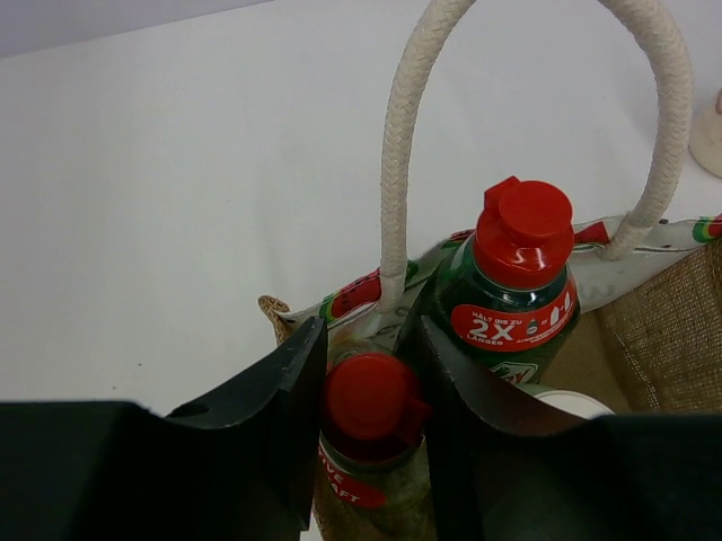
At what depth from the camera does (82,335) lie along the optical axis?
1.113 ft

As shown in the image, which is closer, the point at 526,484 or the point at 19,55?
the point at 526,484

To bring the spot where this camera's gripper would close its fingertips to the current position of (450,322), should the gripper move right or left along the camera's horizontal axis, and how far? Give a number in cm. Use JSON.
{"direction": "right", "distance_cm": 3.1}

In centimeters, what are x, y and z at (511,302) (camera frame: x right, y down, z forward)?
(4.8, 1.0, 14.7)

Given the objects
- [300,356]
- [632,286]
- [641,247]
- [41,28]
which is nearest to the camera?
[300,356]

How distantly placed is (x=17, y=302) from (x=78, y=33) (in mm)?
316

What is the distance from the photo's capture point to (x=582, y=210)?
360 millimetres

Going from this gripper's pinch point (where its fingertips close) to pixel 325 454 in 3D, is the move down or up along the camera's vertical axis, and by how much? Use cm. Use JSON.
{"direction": "down", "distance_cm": 3.9}

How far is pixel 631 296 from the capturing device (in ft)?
0.854

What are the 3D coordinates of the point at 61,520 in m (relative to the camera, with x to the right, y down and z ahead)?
(-0.022, 0.018, 0.031)

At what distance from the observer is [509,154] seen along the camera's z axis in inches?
15.27

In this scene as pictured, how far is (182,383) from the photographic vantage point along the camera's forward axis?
319mm

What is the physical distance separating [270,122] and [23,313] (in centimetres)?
26.4

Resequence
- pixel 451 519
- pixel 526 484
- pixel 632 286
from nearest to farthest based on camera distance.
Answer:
pixel 526 484
pixel 451 519
pixel 632 286

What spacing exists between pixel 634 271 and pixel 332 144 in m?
0.274

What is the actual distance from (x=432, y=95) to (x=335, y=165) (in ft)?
0.398

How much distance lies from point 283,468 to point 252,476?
0.020 meters

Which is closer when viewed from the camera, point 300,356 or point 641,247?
point 300,356

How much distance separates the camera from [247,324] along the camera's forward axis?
335 millimetres

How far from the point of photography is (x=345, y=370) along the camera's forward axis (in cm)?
11.6

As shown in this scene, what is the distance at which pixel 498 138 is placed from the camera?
1.301ft

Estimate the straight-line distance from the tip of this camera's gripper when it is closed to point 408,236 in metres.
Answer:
0.217

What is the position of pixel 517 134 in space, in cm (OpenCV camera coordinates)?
(13.6, -12.3, 39.7)

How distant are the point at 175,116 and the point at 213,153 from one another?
0.067 meters

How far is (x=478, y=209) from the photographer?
0.366 metres

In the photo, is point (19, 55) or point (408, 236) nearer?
point (408, 236)

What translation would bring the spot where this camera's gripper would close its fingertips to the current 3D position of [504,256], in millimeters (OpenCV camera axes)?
(41, -24, -15)
